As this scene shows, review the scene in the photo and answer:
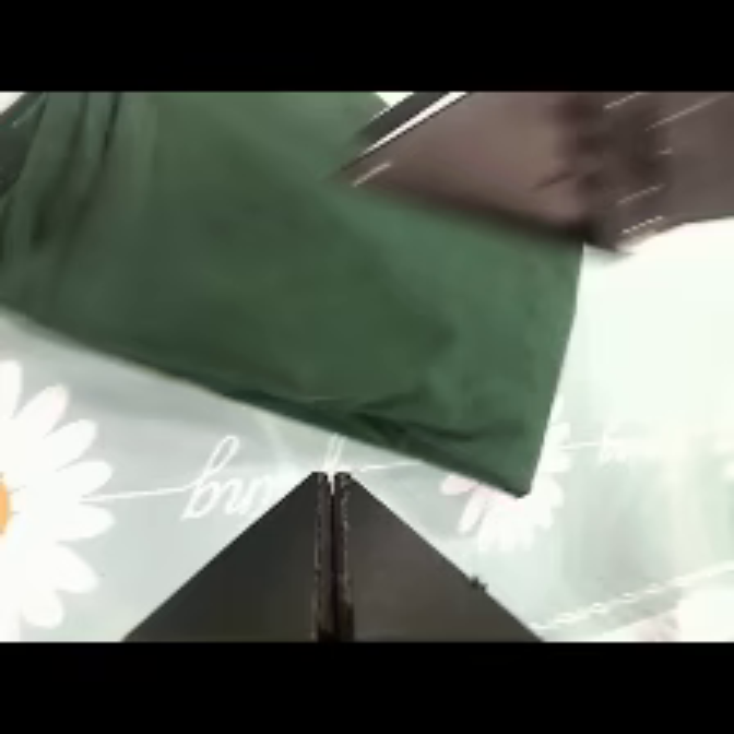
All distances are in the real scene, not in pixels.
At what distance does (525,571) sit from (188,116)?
1.086 feet

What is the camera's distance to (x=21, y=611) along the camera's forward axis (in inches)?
12.25

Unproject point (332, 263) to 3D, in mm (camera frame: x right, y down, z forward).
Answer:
(-5, -61, 411)

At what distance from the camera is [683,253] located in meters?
0.611

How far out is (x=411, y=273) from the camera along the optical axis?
17.44 inches

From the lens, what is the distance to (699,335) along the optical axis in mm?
625

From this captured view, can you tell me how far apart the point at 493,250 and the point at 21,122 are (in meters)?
0.278

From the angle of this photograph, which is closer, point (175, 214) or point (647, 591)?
point (175, 214)

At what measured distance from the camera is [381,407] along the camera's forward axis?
1.398 feet

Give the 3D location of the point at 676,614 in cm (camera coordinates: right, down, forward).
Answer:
(25.2, 17.7, 59.3)

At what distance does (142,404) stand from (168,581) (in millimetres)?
80

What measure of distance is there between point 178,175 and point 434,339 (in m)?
0.171

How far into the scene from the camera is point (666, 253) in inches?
23.52

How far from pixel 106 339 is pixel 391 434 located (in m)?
0.165

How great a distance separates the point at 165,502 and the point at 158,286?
0.097m

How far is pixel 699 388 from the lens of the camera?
0.623 metres

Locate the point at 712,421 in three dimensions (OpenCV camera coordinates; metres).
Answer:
(0.298, 0.033, 0.633)

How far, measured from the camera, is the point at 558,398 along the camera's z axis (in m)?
0.518

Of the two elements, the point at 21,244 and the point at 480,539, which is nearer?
the point at 21,244

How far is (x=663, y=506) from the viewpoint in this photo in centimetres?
58.8
